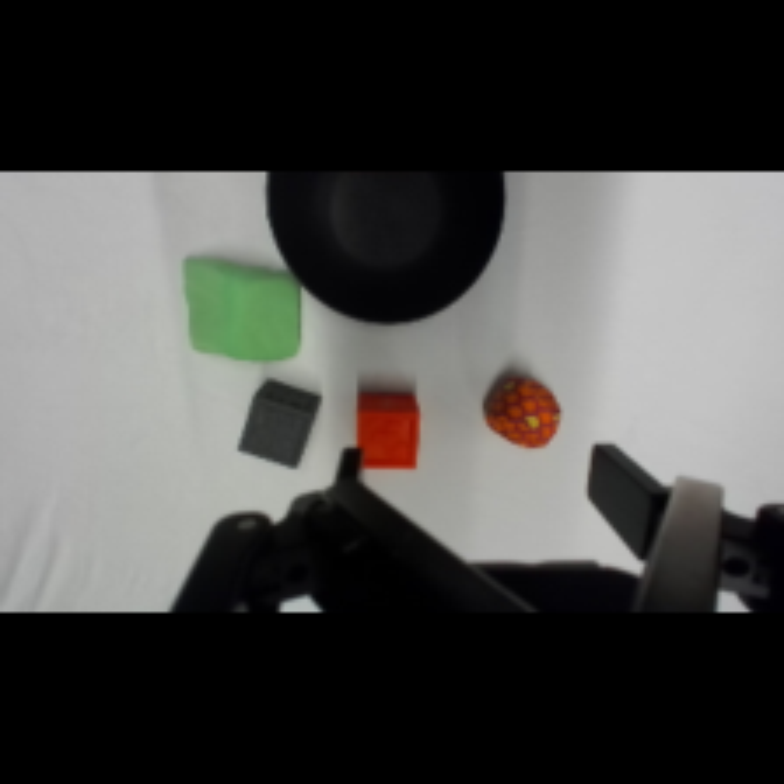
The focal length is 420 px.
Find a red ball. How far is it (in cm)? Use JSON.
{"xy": [523, 407], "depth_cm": 36.9}
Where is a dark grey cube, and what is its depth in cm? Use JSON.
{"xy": [281, 421], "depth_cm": 37.4}
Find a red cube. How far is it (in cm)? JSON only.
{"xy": [390, 428], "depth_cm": 38.0}
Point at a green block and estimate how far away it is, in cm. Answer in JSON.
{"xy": [243, 306], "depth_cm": 34.7}
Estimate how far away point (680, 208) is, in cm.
37.8
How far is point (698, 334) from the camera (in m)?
0.414
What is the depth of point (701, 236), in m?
0.386
